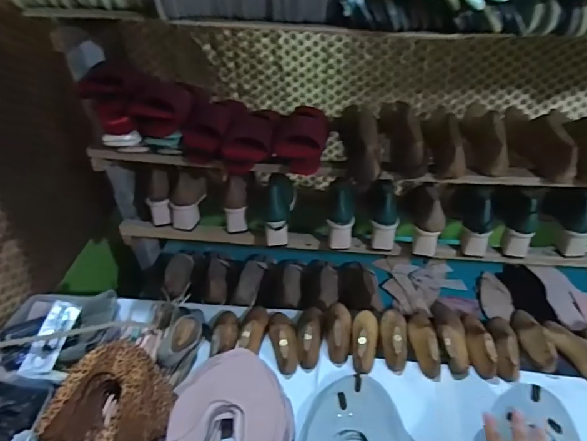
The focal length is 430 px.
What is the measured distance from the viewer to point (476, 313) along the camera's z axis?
3.490ft

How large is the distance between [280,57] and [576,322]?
97.4 cm

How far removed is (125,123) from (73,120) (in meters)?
0.333

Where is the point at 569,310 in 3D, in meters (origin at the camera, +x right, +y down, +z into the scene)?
(0.706, 0.230, 1.075)

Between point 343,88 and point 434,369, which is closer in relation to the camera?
point 434,369

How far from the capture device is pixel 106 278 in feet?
4.403

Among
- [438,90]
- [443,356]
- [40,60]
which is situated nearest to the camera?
[443,356]

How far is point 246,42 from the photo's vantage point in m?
1.040

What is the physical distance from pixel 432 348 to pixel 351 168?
1.193 feet

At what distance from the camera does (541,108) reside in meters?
1.034

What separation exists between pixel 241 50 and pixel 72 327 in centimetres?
72.2

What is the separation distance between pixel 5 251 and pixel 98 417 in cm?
39.1

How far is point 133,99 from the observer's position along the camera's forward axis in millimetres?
769

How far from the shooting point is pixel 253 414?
0.684m

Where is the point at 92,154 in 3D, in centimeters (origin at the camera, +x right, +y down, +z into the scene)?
(-39.5, -13.0, 85.5)

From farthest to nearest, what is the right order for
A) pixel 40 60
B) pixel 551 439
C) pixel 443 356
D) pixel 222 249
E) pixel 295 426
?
1. pixel 222 249
2. pixel 40 60
3. pixel 443 356
4. pixel 295 426
5. pixel 551 439

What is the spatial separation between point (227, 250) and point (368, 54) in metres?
0.689

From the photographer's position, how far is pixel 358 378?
0.754 metres

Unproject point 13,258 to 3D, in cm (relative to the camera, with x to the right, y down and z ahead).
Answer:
(-55.3, 7.6, 86.5)

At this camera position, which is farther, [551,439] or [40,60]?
[40,60]

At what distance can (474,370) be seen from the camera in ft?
2.605

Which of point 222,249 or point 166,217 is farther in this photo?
point 222,249

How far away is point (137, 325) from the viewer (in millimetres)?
896
